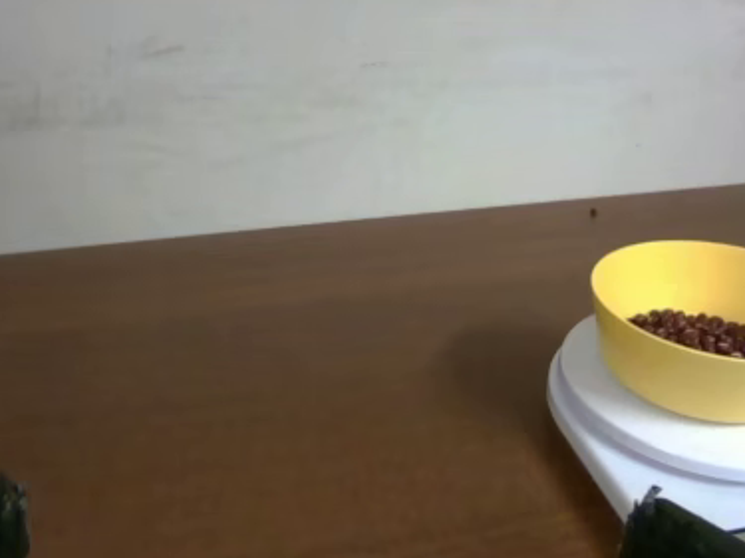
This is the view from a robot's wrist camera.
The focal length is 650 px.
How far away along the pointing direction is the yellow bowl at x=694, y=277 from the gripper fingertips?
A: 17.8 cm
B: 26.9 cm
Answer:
B
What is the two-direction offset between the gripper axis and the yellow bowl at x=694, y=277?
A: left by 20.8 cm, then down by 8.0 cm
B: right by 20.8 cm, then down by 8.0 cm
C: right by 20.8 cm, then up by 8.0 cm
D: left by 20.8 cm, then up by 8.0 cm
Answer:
B
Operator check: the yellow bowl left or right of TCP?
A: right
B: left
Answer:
A
